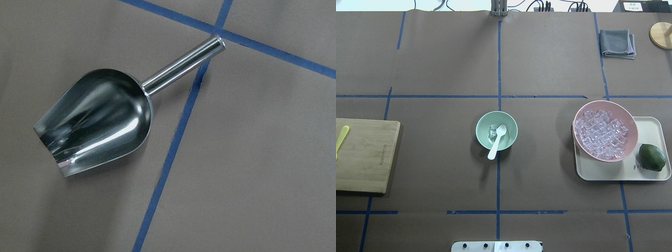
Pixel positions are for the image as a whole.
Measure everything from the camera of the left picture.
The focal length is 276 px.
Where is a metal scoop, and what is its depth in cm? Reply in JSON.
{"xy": [96, 118], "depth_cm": 30.8}
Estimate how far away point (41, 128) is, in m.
0.32
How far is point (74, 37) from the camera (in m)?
0.33
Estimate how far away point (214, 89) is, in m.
0.33
